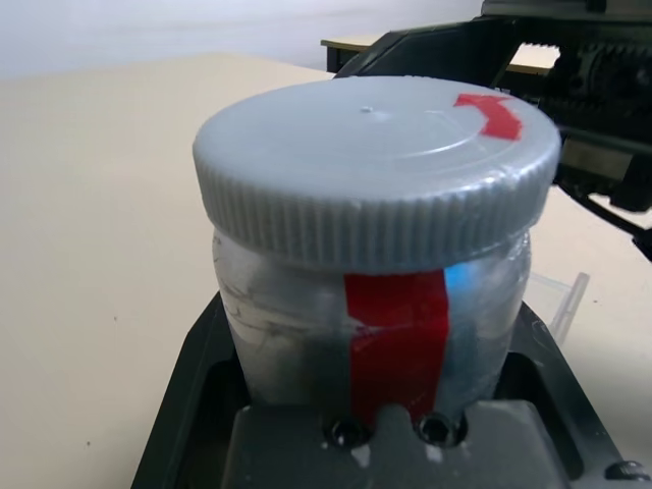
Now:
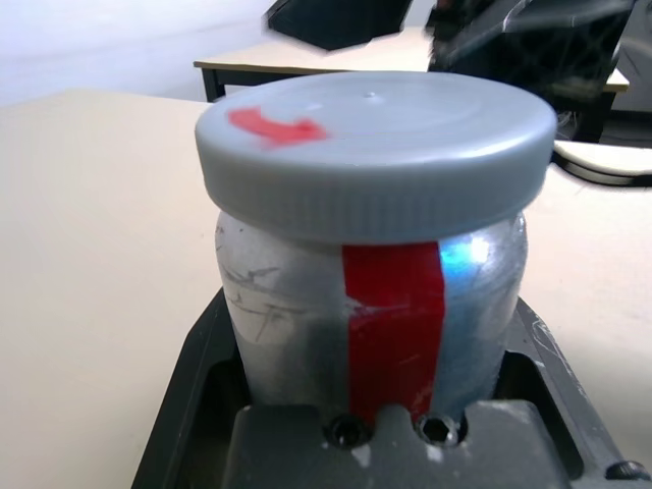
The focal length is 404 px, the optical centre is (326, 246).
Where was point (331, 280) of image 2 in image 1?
moved
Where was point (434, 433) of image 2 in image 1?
on the gripper
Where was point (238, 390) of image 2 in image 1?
on the gripper
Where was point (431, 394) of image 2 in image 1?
on the gripper
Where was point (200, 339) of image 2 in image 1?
on the gripper
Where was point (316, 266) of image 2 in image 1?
moved
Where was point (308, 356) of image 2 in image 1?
on the gripper
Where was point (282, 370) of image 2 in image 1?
on the gripper
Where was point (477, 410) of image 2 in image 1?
on the gripper
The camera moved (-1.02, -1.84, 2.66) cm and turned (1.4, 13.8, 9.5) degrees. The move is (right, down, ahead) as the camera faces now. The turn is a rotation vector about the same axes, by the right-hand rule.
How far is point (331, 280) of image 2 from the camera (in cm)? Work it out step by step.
In image 1: it moved, so can't triangulate
Estimated depth ≈ 6.0 cm
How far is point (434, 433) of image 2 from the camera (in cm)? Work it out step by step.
In image 1: it moves with the camera, so can't triangulate
Estimated depth ≈ 6.3 cm
